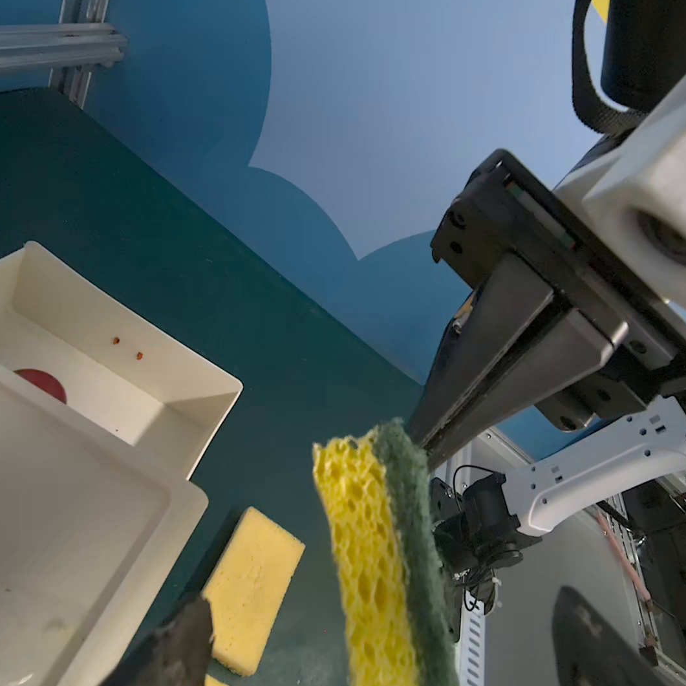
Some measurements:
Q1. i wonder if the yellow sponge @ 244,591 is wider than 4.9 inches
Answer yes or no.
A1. No.

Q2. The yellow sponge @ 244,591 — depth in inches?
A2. 14.8 inches.

